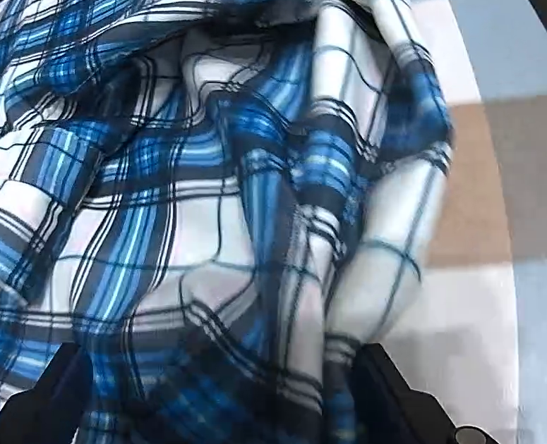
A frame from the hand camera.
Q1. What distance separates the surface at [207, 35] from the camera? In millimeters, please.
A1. Approximately 188 millimeters.

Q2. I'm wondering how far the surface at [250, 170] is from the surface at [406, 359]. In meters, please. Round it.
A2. Approximately 0.08 meters.

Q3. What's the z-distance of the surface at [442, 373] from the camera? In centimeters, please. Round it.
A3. Approximately 12 centimeters.

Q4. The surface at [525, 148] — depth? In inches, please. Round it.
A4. Approximately 5 inches.

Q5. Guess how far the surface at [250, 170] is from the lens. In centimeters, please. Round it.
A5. Approximately 14 centimeters.

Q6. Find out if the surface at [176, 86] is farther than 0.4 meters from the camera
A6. No.

